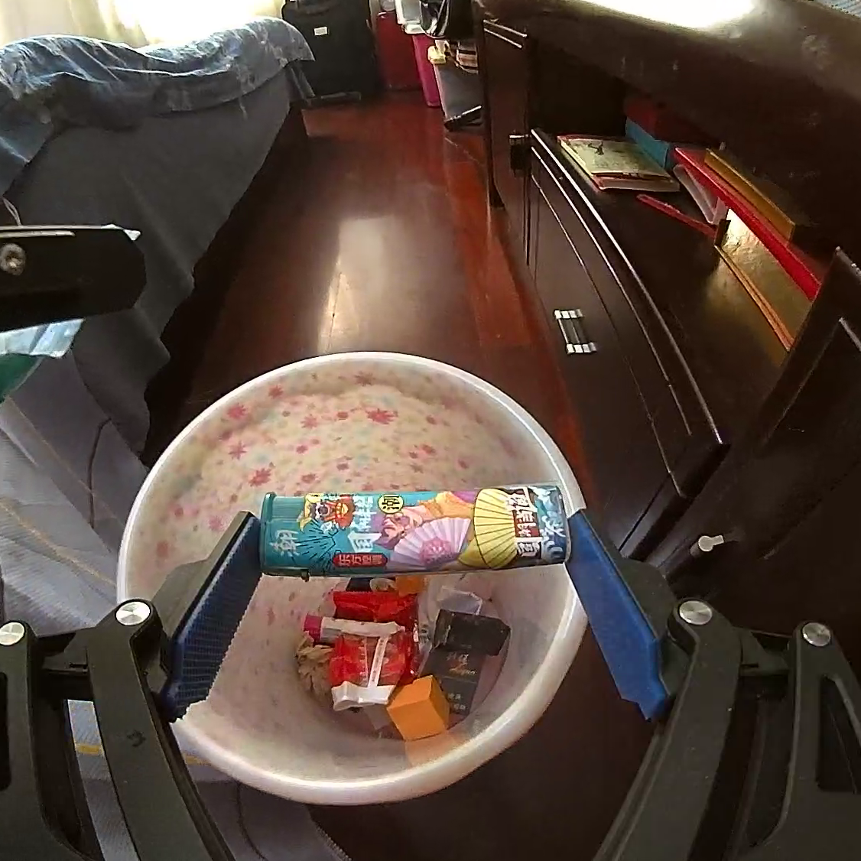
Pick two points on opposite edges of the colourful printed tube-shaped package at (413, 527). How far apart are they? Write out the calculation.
True size ≈ 2.0 cm
Endpoints: (413, 491), (415, 572)
Apparent size = sqrt((415 - 413)^2 + (572 - 491)^2) = 81 px
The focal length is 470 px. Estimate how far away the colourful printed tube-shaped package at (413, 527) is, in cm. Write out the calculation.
Depth = focal length * true size / apparent size = 470 * 2.0 / 81 = 11.6 cm
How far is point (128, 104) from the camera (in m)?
0.560
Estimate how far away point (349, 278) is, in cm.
106.2
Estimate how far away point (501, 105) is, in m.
0.814
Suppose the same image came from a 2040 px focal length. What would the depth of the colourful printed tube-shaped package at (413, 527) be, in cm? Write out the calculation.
Depth = focal length * true size / apparent size = 2040 * 2.0 / 81 = 50.4 cm
